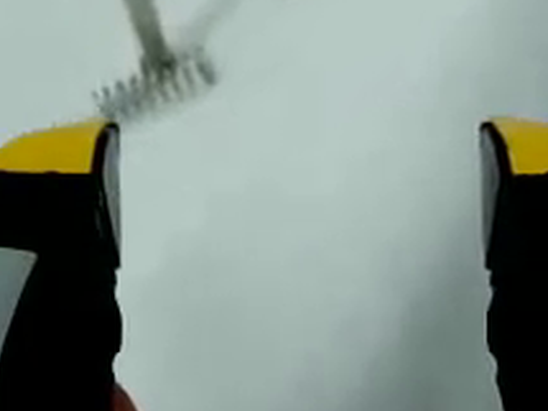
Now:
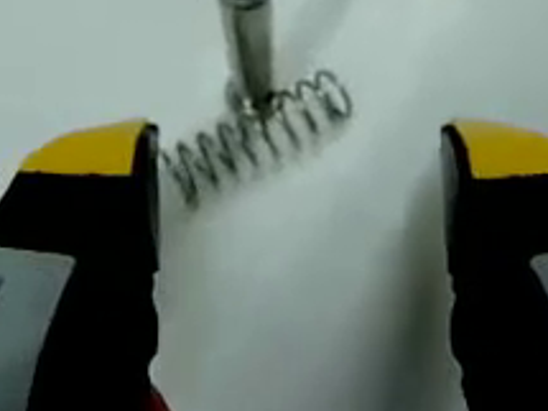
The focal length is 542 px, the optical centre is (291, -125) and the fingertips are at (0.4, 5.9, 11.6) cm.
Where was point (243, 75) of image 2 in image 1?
[146, 52]
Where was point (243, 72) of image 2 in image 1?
[146, 50]
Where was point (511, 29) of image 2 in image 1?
[347, 35]
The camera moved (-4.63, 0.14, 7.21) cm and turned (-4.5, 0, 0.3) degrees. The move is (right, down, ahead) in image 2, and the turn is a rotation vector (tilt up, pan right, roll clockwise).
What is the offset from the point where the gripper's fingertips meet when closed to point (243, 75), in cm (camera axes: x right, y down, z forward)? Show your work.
Match in image 1: (146, 52)
Lens distortion: too large to triangulate
Depth by eye ≈ 12.7 cm
Right of the camera ≈ -1.2 cm
Down from the camera ≈ 4.9 cm
From the fingertips = (right, down, depth) - fingertips = (-1.2, 4.9, 12.7) - (0.4, 5.9, 11.6) = (-1.6, -1.0, 1.1) cm
Between the fingers? maybe
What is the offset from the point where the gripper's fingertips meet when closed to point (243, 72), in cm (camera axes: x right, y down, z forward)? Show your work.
Match in image 1: (146, 50)
Lens distortion: too large to triangulate
Depth by eye ≈ 12.5 cm
Right of the camera ≈ -1.2 cm
Down from the camera ≈ 4.8 cm
From the fingertips = (right, down, depth) - fingertips = (-1.2, 4.8, 12.5) - (0.4, 5.9, 11.6) = (-1.6, -1.1, 0.9) cm
Between the fingers? maybe
